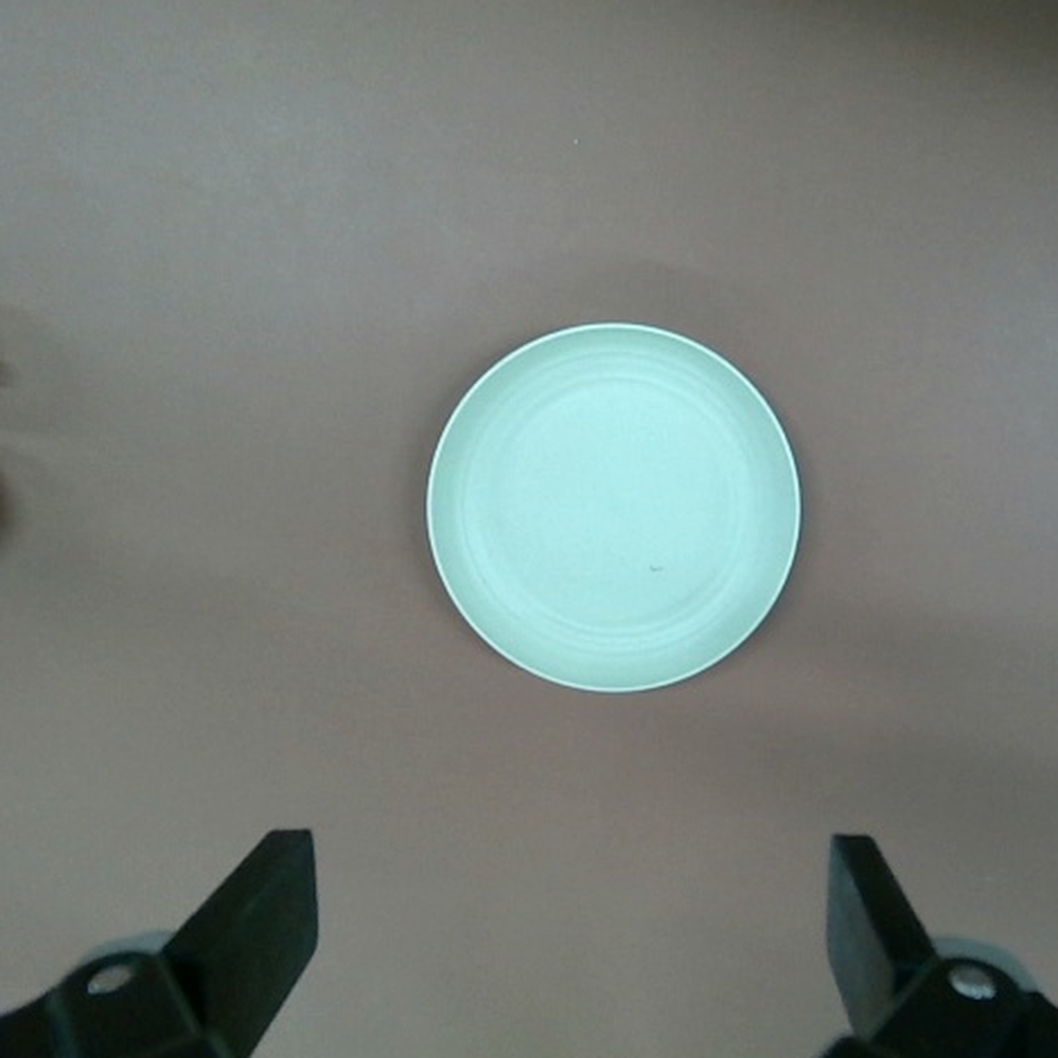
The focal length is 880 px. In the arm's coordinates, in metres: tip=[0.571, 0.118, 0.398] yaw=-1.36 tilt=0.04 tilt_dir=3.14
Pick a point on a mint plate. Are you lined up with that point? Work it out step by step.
Mint plate: pixel (614, 506)
Where the gripper would land: (619, 535)
Error right in the picture: about -0.003 m
Error up in the picture: about 0.018 m
Picture right, in the arm's axes = (cos(yaw), sin(yaw)) = (cos(-1.36), sin(-1.36)) = (0.209, -0.978)
Picture up, in the arm's axes = (-sin(yaw), cos(yaw)) = (0.978, 0.209)
Move = error right * picture right + error up * picture up = -0.003 * (0.209, -0.978) + 0.018 * (0.978, 0.209) = (0.017, 0.007) m
Goal = tip + move = (0.571, 0.118) + (0.017, 0.007) = (0.588, 0.125) m
Distance to move = sqrt(0.017^2 + 0.007^2) = 0.018 m
Lined up (within 0.02 m)? 0.018 < 0.02, so yes
